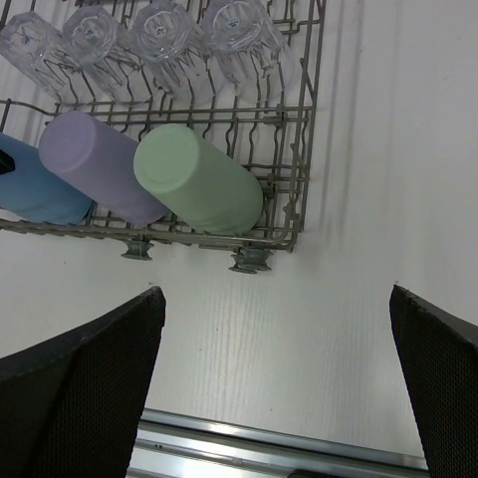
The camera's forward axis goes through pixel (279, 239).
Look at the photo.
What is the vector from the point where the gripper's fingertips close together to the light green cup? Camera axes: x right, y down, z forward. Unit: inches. -2.1, -2.3, 7.2
